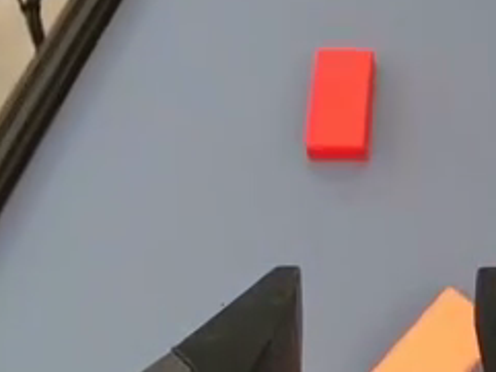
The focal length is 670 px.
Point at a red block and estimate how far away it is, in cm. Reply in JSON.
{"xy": [338, 122], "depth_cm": 33.6}
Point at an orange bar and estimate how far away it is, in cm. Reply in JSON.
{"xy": [431, 360], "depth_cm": 27.6}
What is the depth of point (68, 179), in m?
0.365
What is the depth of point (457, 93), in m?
0.349
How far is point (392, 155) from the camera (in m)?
0.339
